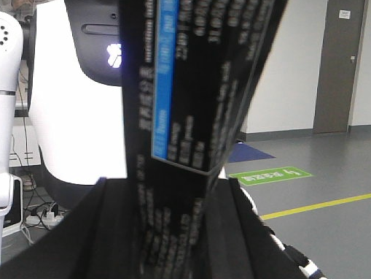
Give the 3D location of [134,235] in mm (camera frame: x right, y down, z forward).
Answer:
(-13, 24, 91)

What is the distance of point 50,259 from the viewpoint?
0.242 feet

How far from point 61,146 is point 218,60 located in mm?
638

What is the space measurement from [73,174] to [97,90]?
0.528 ft

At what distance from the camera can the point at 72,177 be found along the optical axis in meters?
0.661

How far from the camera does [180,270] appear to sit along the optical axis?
100 millimetres

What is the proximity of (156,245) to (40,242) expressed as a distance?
29 millimetres

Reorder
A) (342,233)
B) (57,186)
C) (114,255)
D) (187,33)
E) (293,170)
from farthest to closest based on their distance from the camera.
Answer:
(293,170), (342,233), (57,186), (114,255), (187,33)

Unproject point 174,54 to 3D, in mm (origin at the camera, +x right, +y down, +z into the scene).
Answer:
(-2, -15, 64)

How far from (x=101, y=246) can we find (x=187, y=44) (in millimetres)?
53

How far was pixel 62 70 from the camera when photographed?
0.627m

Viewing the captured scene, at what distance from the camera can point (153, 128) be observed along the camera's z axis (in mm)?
73

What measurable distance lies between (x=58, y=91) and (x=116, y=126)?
0.121 m

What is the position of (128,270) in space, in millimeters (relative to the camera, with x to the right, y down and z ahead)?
(-13, 29, 82)

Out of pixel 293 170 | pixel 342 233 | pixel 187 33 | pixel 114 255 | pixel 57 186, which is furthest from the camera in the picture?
pixel 293 170

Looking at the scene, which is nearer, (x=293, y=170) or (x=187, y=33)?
(x=187, y=33)

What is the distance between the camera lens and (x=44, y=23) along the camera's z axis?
637 mm

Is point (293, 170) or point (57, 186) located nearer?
point (57, 186)

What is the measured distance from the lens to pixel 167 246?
0.095m

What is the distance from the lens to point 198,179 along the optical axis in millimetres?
77

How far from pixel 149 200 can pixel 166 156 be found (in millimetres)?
15

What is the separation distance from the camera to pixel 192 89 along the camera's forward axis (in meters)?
0.068

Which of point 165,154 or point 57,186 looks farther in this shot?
point 57,186
